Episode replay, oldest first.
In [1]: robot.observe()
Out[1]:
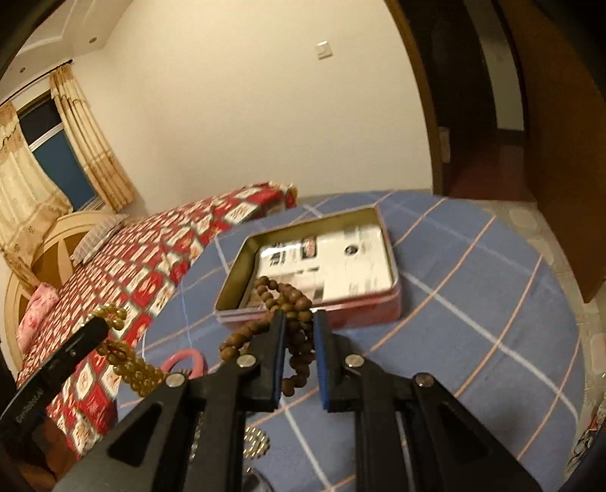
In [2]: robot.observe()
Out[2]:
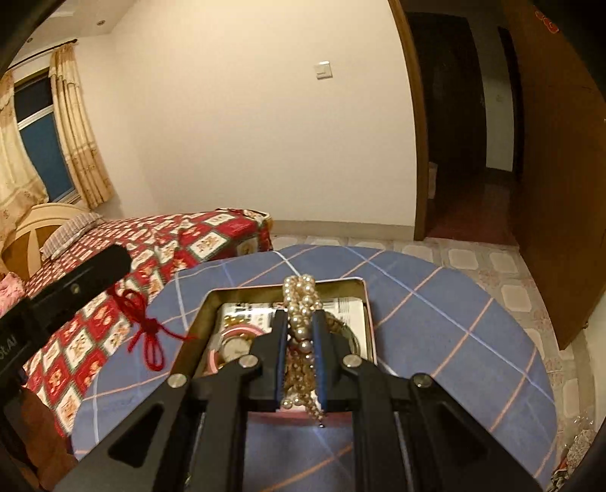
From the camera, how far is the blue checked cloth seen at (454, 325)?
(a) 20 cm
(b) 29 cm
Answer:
(a)
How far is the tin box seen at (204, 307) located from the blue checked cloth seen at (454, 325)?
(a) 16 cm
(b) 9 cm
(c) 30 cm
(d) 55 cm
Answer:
(c)
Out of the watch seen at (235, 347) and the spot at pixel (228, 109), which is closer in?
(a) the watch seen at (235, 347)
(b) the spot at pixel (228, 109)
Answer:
(a)
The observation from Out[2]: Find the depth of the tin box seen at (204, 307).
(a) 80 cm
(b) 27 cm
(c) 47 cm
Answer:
(b)
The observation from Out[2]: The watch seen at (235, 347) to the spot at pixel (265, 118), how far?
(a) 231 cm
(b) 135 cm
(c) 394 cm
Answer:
(b)
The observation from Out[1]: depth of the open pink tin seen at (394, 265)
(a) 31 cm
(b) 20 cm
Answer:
(b)
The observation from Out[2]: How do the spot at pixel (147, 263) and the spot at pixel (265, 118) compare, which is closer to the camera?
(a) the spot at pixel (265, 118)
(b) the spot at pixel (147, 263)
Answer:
(b)
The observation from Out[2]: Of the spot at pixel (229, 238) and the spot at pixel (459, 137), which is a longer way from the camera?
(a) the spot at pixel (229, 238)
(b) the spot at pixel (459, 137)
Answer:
(b)
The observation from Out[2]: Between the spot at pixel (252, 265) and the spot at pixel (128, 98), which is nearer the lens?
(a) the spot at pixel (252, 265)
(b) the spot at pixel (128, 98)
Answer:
(a)
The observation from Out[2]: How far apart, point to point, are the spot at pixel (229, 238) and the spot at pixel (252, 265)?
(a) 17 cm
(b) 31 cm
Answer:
(a)
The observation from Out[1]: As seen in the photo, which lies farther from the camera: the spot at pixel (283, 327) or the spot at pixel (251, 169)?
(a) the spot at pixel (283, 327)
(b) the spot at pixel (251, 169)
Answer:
(b)
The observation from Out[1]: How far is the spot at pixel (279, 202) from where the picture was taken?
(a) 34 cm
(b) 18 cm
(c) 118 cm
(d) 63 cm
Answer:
(d)
